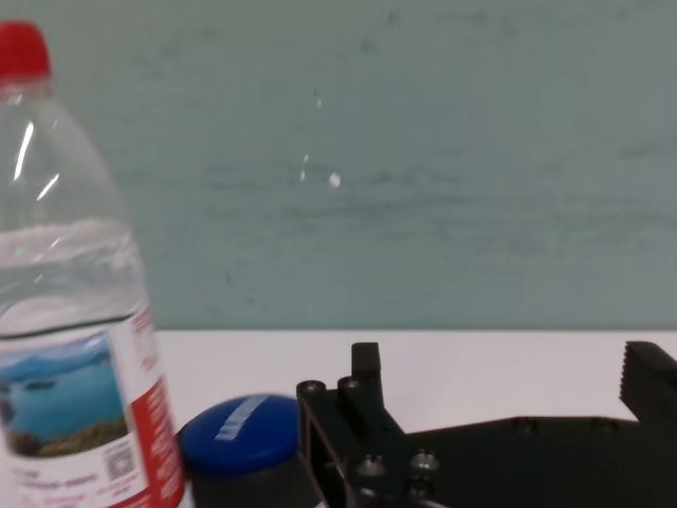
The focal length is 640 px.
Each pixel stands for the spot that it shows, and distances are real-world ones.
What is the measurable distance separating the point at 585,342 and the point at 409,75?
221 mm

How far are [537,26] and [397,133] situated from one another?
116mm

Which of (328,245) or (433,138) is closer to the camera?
(433,138)

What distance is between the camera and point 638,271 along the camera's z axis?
0.456 meters

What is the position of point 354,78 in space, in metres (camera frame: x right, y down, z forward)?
(0.005, -0.133, 0.465)

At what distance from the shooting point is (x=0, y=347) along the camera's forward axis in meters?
0.221

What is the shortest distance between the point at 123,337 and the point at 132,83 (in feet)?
1.113

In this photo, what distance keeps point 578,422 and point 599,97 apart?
0.357 metres

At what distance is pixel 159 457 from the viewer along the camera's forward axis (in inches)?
10.01

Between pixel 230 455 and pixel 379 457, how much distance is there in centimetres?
21.1

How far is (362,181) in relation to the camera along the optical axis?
0.490 m

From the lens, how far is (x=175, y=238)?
21.86 inches

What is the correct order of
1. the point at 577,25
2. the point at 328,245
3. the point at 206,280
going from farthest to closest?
the point at 206,280, the point at 328,245, the point at 577,25

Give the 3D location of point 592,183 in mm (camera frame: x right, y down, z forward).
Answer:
(169, -55, 445)

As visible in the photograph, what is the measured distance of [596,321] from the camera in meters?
0.476

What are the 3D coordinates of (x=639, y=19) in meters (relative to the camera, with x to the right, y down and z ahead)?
(0.182, -0.152, 0.403)

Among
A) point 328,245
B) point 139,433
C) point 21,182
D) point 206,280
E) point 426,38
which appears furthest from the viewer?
point 206,280

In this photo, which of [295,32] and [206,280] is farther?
[206,280]

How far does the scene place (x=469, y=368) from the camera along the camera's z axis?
43.2 centimetres

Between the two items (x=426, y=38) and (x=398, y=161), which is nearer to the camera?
(x=426, y=38)

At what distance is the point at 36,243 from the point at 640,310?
402mm

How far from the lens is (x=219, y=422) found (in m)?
0.326

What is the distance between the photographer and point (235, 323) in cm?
56.6
